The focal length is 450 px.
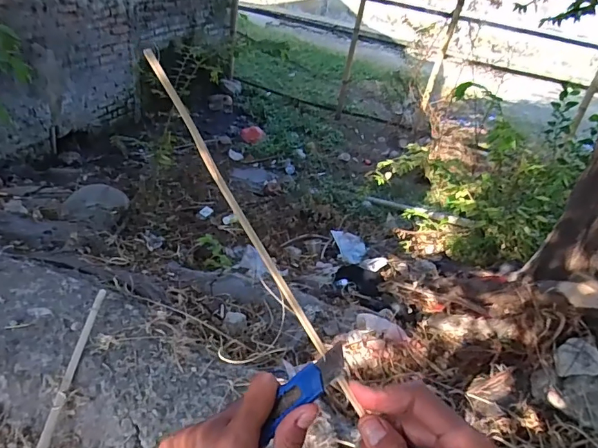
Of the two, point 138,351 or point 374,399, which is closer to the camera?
point 374,399

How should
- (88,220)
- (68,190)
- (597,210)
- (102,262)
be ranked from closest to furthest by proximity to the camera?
1. (597,210)
2. (102,262)
3. (88,220)
4. (68,190)

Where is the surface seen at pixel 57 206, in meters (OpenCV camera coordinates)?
(-1.198, -0.088, 2.218)

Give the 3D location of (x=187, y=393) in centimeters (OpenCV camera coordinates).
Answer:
(-25.8, 39.1, 103.2)

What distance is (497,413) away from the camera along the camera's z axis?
1199 mm

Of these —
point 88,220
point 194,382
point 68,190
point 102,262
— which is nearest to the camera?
point 194,382

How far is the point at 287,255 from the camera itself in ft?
7.317

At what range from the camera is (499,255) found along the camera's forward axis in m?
2.146

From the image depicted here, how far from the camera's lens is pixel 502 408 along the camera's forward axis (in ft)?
3.966

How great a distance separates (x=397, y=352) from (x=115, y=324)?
0.853 m

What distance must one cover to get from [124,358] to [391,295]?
110.4 cm

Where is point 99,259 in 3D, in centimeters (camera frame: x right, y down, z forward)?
(-75.2, 13.2, 169.0)

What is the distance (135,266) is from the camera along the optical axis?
173.3cm

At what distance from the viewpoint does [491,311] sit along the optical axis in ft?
4.534

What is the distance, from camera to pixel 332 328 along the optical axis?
4.957 feet

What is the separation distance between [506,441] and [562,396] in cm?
22.3

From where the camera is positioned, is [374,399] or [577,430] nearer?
[374,399]

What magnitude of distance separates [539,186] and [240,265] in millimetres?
1457

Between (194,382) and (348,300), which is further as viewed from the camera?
(348,300)

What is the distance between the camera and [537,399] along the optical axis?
1217 mm

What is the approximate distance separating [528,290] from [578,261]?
35.6 centimetres

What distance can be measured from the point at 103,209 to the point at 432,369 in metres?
1.687

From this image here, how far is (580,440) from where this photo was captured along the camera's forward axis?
1.107m
